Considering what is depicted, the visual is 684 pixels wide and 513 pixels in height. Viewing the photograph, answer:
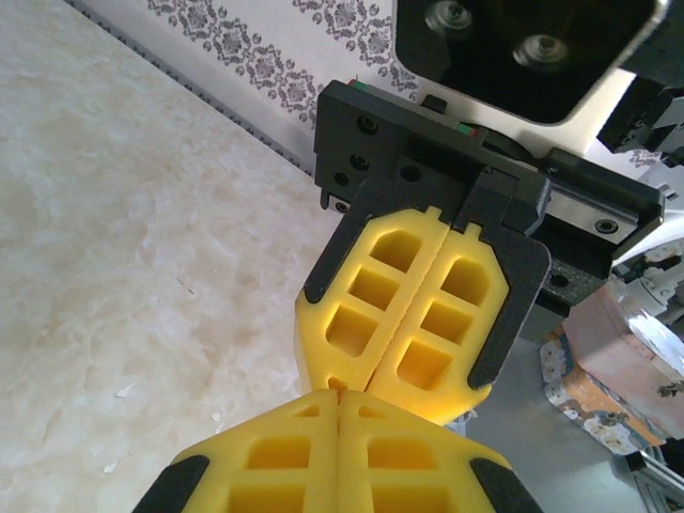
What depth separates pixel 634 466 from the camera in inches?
27.21

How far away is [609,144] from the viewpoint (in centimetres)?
19.4

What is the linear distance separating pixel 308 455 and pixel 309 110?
0.660 meters

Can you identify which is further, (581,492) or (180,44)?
(180,44)

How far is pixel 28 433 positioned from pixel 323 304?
263mm

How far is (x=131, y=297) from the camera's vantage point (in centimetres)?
35.8

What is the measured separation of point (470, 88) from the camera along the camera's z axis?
0.094 m

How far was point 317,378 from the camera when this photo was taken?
101 mm

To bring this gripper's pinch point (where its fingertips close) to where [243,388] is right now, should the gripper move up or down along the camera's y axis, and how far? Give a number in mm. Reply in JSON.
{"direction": "down", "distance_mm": 78}

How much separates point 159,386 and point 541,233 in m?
0.299

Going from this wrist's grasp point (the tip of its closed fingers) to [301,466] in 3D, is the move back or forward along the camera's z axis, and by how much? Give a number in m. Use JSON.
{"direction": "back", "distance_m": 0.021}

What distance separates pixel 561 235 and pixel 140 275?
0.348 meters

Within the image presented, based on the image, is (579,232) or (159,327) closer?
(579,232)

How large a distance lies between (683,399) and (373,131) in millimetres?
740

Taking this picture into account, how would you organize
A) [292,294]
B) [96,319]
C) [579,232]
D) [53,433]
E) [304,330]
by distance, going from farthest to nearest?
[292,294], [96,319], [53,433], [579,232], [304,330]

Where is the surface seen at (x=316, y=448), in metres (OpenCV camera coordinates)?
(-0.003, 0.030, 0.067)

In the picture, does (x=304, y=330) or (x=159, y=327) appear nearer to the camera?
(x=304, y=330)

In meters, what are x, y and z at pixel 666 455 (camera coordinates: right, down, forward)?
(0.668, 0.394, 0.839)

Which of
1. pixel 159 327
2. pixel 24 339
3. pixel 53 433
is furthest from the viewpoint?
pixel 159 327

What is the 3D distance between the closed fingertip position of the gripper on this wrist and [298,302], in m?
0.028

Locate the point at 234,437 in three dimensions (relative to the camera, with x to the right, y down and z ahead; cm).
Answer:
(-1.7, 3.0, 7.0)

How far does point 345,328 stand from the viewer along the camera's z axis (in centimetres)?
10.8

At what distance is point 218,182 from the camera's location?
522 mm

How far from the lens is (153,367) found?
332 mm

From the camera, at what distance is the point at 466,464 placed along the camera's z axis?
62mm

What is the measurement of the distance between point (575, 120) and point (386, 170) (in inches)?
2.13

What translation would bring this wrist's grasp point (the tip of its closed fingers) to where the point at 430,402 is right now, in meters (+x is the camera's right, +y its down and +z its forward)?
(0.021, -0.001, 0.004)
